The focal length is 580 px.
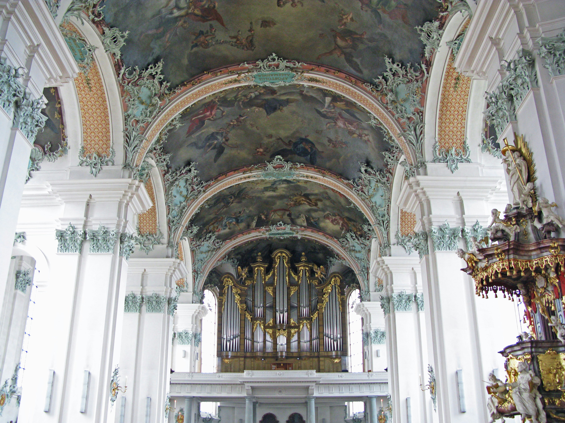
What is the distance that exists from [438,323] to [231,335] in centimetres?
1740

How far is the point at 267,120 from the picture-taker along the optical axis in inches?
704

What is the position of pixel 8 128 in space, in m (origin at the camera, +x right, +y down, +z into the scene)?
(-3.47, -1.05, 7.29)

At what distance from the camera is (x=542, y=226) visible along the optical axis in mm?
6477

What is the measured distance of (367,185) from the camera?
19016 mm

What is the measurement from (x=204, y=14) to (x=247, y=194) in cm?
1044

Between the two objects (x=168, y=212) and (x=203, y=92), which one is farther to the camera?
(x=168, y=212)

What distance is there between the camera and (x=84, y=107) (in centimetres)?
1285

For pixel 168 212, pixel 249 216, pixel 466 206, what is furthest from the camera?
pixel 249 216

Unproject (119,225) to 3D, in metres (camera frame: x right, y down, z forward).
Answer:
(-3.54, 0.30, 12.52)

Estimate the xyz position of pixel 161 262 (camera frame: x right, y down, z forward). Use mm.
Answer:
(-3705, 1557, 17672)

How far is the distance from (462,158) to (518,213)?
19.6 feet

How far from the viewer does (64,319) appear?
11.7 meters

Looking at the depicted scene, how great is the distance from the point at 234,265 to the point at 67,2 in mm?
20898

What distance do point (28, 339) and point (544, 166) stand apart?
13.6 m

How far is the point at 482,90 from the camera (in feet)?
39.4

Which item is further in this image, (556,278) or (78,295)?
(78,295)

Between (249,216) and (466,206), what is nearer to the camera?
(466,206)

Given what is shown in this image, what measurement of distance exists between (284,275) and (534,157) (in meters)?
22.3

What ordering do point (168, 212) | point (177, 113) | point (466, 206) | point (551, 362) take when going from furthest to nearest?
point (168, 212), point (177, 113), point (466, 206), point (551, 362)

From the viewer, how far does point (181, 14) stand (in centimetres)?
1289

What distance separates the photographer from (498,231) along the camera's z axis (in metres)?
7.01

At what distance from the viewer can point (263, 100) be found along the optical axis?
1683 centimetres
